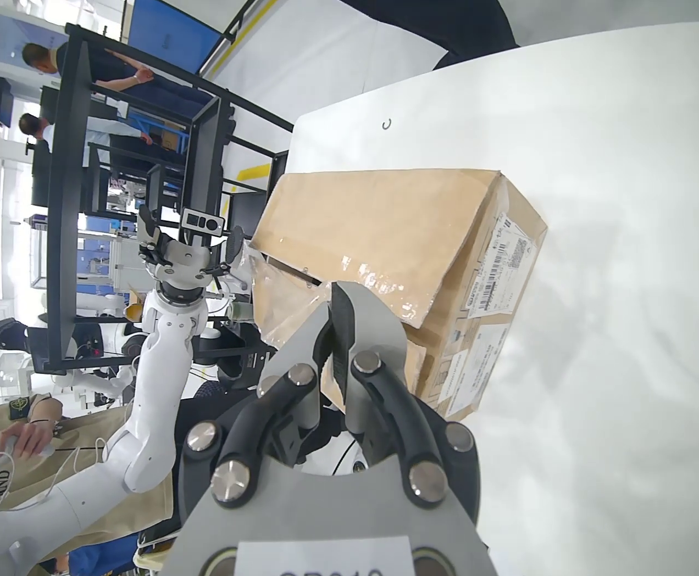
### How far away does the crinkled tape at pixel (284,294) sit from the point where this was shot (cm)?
34.8 cm.

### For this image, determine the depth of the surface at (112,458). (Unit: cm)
40.6 cm.

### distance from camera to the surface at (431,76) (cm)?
40.1 cm.

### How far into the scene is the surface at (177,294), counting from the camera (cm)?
39.3 cm.

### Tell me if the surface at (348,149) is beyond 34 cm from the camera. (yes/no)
Yes.

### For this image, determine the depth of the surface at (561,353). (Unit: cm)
26.9 cm.

